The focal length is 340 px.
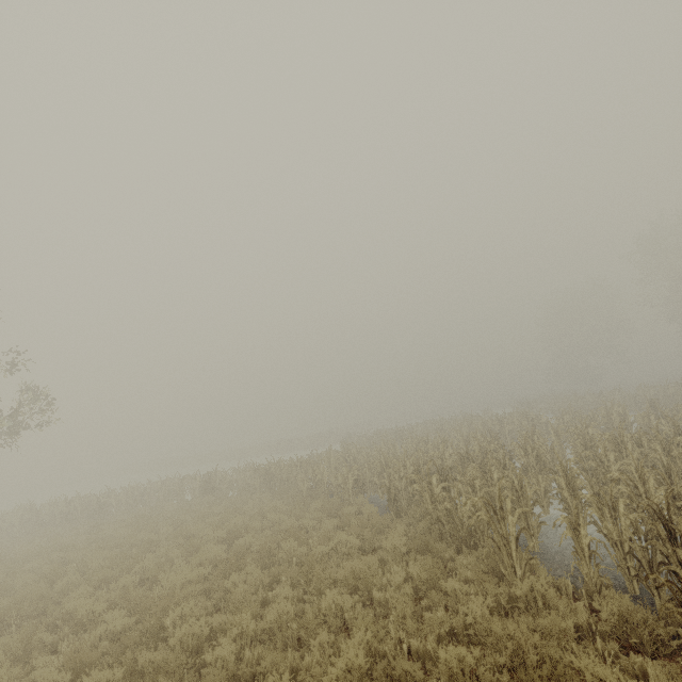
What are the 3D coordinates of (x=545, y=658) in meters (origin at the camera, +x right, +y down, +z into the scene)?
(2.46, 3.82, 4.11)

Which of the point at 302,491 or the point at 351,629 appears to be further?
the point at 302,491

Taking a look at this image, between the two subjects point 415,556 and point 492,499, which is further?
point 492,499

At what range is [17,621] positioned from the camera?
26.8 ft

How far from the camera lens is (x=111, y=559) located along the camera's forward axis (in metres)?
10.8

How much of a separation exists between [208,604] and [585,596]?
283 inches

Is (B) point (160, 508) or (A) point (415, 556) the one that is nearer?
(A) point (415, 556)

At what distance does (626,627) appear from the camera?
4.74 metres

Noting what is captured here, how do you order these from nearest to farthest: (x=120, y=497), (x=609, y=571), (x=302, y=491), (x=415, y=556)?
(x=609, y=571) → (x=415, y=556) → (x=302, y=491) → (x=120, y=497)

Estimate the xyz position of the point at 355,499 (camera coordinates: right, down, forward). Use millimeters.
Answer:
(540, 5942, 12805)

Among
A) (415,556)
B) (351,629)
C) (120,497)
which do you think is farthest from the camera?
(120,497)

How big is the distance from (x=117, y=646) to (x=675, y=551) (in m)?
9.14

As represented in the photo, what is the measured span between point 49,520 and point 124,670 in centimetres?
2152

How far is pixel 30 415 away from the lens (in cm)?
1425

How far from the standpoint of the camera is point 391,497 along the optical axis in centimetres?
1137

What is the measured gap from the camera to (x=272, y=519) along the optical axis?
1268 centimetres

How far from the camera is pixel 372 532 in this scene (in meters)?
9.84

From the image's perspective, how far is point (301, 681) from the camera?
474 centimetres

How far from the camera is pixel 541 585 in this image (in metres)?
5.87
